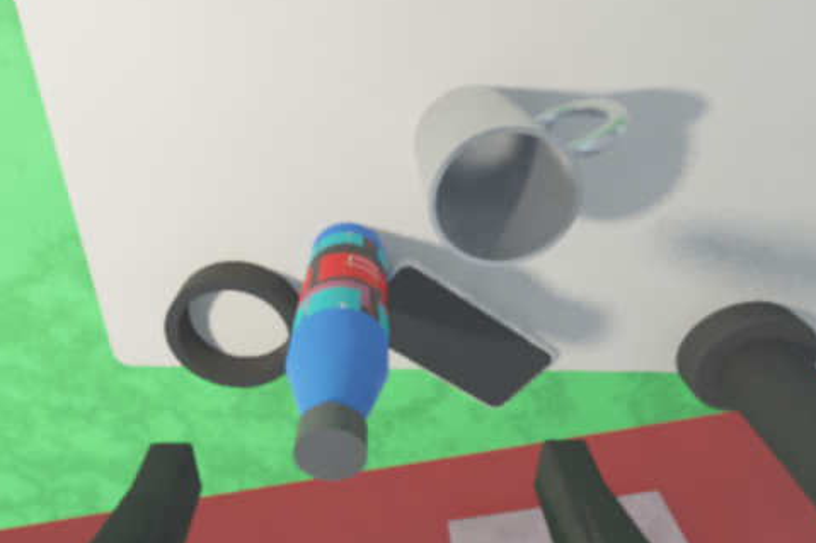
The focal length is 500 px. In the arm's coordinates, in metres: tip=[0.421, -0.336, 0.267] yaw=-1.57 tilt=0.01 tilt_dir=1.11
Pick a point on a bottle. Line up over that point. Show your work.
Bottle: pixel (339, 351)
Where the gripper would land: (370, 164)
Offset right in the picture: about -0.014 m
Offset up in the picture: about -0.044 m
Picture right, in the arm's axes = (cos(yaw), sin(yaw)) = (cos(-1.57), sin(-1.57)) = (0.001, -1.000)
Picture up, in the arm's axes = (-sin(yaw), cos(yaw)) = (1.000, 0.001)
Move = offset right * picture right + offset up * picture up = -0.014 * (0.001, -1.000) + (-0.044) * (1.000, 0.001) = (-0.044, 0.014) m
Goal = tip + move = (0.421, -0.336) + (-0.044, 0.014) = (0.377, -0.322) m
Length of the move = sqrt((-0.044)^2 + 0.014^2) = 0.046 m
Lined up already (within 0.02 m)? 0.046 >= 0.02, so no
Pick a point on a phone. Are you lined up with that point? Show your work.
Phone: pixel (459, 336)
Where the gripper would land: (370, 164)
Offset right in the picture: about 0.064 m
Offset up in the picture: about -0.127 m
Picture right, in the arm's axes = (cos(yaw), sin(yaw)) = (cos(-1.57), sin(-1.57)) = (0.001, -1.000)
Picture up, in the arm's axes = (-sin(yaw), cos(yaw)) = (1.000, 0.001)
Move = offset right * picture right + offset up * picture up = 0.064 * (0.001, -1.000) + (-0.127) * (1.000, 0.001) = (-0.127, -0.064) m
Goal = tip + move = (0.421, -0.336) + (-0.127, -0.064) = (0.294, -0.400) m
Length of the move = sqrt((-0.127)^2 + (-0.064)^2) = 0.142 m
Lined up (within 0.02 m)? 0.142 >= 0.02, so no
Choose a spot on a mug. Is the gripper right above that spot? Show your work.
Mug: pixel (505, 172)
Where the gripper would land: (370, 164)
Offset right in the picture: about 0.083 m
Offset up in the picture: about -0.003 m
Picture right, in the arm's axes = (cos(yaw), sin(yaw)) = (cos(-1.57), sin(-1.57)) = (0.001, -1.000)
Picture up, in the arm's axes = (-sin(yaw), cos(yaw)) = (1.000, 0.001)
Move = offset right * picture right + offset up * picture up = 0.083 * (0.001, -1.000) + (-0.003) * (1.000, 0.001) = (-0.003, -0.083) m
Goal = tip + move = (0.421, -0.336) + (-0.003, -0.083) = (0.418, -0.419) m
Length of the move = sqrt((-0.003)^2 + (-0.083)^2) = 0.083 m
Lined up (within 0.02 m)? 0.083 >= 0.02, so no
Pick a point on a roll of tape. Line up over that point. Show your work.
Roll of tape: pixel (215, 358)
Where the gripper would land: (370, 164)
Offset right in the picture: about -0.115 m
Offset up in the picture: about -0.148 m
Picture right, in the arm's axes = (cos(yaw), sin(yaw)) = (cos(-1.57), sin(-1.57)) = (0.001, -1.000)
Picture up, in the arm's axes = (-sin(yaw), cos(yaw)) = (1.000, 0.001)
Move = offset right * picture right + offset up * picture up = -0.115 * (0.001, -1.000) + (-0.148) * (1.000, 0.001) = (-0.148, 0.115) m
Goal = tip + move = (0.421, -0.336) + (-0.148, 0.115) = (0.273, -0.221) m
Length of the move = sqrt((-0.148)^2 + 0.115^2) = 0.187 m
Lined up already (within 0.02 m)? 0.187 >= 0.02, so no
